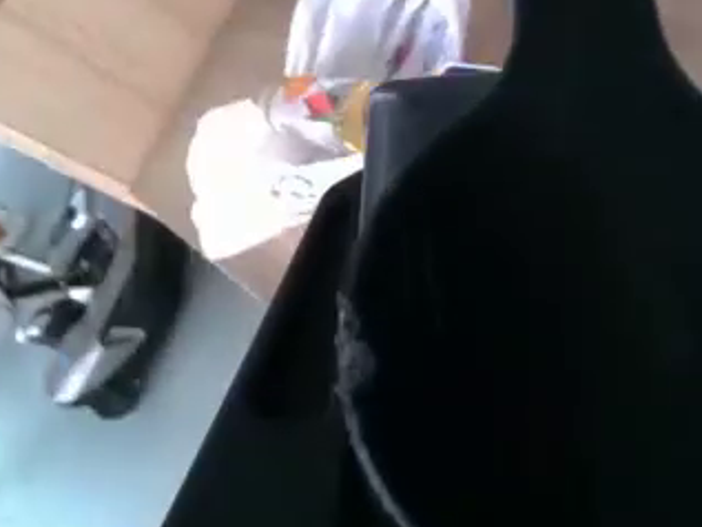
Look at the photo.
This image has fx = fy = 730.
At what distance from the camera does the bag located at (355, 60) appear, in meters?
Depth: 0.733m.
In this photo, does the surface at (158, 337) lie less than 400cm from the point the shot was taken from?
Yes
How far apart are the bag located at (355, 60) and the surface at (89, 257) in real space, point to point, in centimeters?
That's roughly 181.7cm.
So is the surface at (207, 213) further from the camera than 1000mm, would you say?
No
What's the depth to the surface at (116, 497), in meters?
It's 2.144m away.
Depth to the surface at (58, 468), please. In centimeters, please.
Depth: 245.3cm.
